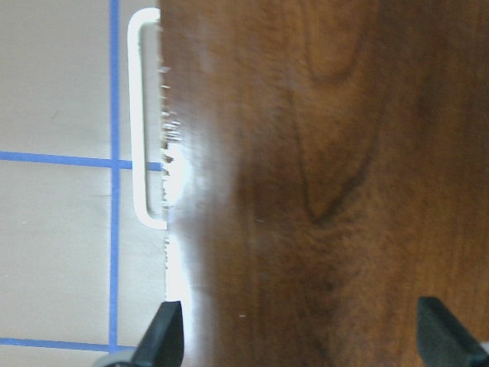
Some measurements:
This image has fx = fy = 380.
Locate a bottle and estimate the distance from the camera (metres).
bottle not visible
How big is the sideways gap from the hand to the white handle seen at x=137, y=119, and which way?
left 0.167 m
